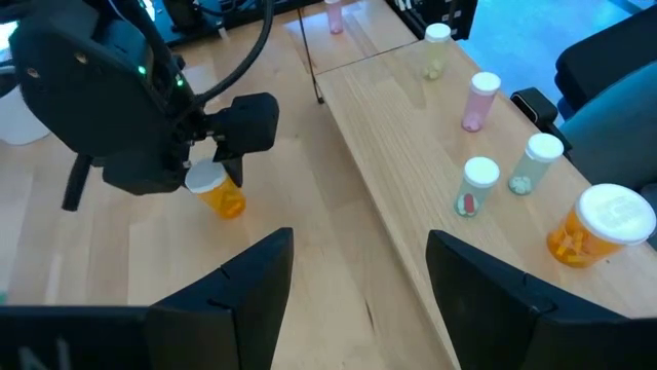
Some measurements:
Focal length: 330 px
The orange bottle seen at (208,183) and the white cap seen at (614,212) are 34 centimeters apart.
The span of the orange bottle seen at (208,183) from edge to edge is 4 centimeters.
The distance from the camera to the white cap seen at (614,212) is 23 centimeters.
